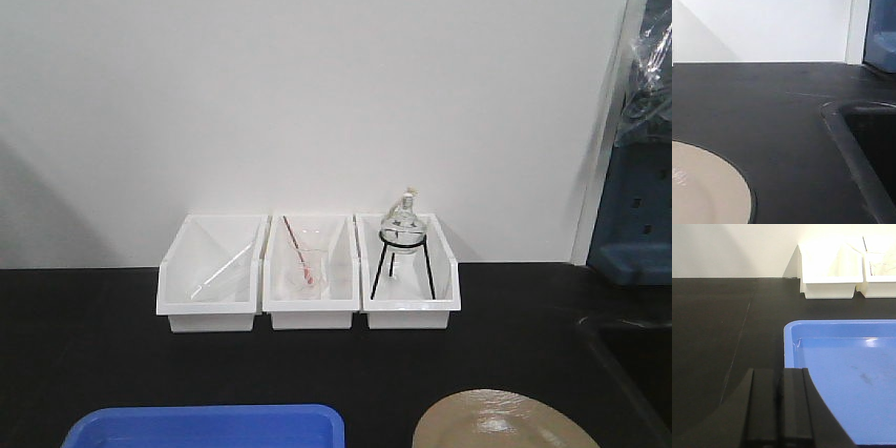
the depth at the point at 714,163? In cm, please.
42.3 centimeters
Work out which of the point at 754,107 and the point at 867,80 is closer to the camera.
The point at 754,107
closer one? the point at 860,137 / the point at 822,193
The point at 822,193
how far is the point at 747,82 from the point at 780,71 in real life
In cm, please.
7.1 centimeters
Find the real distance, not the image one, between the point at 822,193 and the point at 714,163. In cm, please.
11.7 centimeters
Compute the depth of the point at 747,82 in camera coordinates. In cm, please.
77.4 centimeters
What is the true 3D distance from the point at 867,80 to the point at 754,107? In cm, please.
20.7 centimeters
